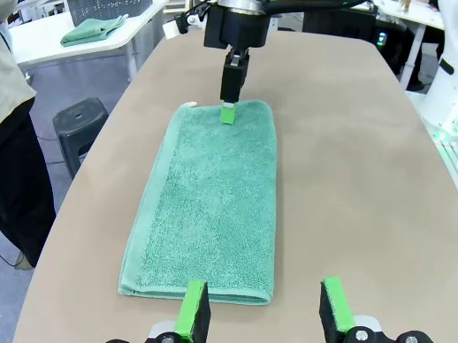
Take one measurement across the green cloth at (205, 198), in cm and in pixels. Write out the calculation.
True size ≈ 17.8 cm
Opposite edges: (143, 194), (275, 204)
Size in pixels = √((275 - 143)² + (204 - 194)²) = 132 px
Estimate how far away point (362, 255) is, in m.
0.373
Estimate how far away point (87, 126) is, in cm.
126.3
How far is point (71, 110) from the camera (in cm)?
133.5
